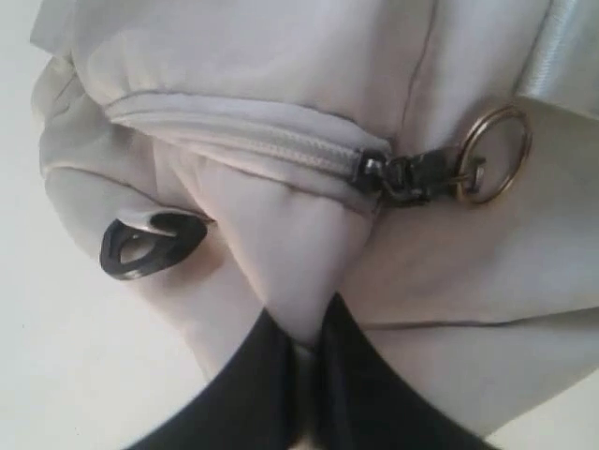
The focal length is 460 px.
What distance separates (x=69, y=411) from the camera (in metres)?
0.486

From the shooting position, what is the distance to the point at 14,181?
49.6cm

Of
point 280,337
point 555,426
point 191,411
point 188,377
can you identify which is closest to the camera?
point 191,411

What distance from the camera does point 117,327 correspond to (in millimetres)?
444

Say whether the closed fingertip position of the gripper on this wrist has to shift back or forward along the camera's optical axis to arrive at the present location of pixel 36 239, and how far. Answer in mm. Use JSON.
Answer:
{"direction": "forward", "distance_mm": 369}

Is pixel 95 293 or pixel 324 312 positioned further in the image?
pixel 95 293

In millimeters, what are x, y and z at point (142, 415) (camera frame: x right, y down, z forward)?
(-146, 199, 437)

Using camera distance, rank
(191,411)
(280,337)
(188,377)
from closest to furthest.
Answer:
(191,411) < (280,337) < (188,377)

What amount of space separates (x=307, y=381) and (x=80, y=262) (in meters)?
0.421

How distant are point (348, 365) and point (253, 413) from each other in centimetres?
2.1

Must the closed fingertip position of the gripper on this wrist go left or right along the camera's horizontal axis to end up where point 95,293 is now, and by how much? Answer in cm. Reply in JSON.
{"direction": "left", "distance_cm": 19.9}

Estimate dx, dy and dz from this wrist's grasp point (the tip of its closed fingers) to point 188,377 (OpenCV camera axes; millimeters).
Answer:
(-98, 120, 289)

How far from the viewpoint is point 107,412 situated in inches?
18.09

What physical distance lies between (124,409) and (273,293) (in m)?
0.411

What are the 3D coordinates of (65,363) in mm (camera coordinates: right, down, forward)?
(-240, 165, 483)

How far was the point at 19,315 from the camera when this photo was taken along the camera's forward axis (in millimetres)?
514

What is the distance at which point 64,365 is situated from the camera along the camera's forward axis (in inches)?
19.07

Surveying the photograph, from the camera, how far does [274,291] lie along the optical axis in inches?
4.51

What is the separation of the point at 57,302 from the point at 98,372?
0.085 metres

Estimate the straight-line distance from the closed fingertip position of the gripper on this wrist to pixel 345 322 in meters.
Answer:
0.024

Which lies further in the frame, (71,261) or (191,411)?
(71,261)

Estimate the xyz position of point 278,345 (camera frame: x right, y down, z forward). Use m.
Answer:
(-0.004, 0.027, 0.089)

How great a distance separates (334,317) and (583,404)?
23.6 centimetres

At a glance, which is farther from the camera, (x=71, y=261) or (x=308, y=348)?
(x=71, y=261)

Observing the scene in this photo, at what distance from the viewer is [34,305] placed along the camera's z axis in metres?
0.500

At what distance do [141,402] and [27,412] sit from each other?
0.601 ft

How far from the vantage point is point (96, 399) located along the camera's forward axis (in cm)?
46.5
